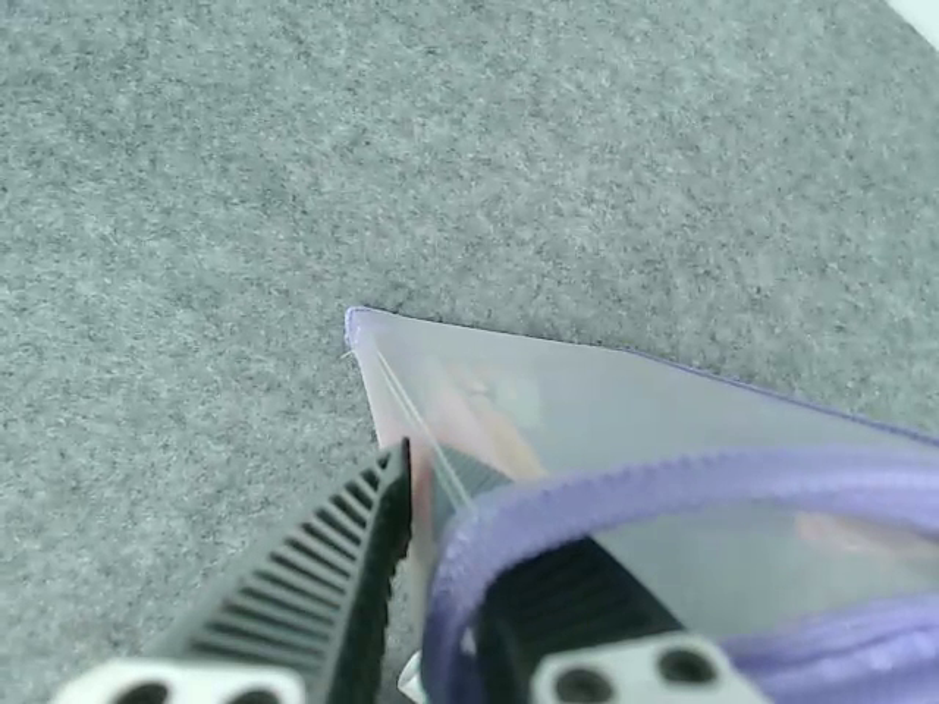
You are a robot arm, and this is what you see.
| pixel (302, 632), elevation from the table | 8 in |
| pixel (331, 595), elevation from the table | 8 in |
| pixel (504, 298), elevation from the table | 0 in |
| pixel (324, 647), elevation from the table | 8 in |
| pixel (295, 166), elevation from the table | 0 in |
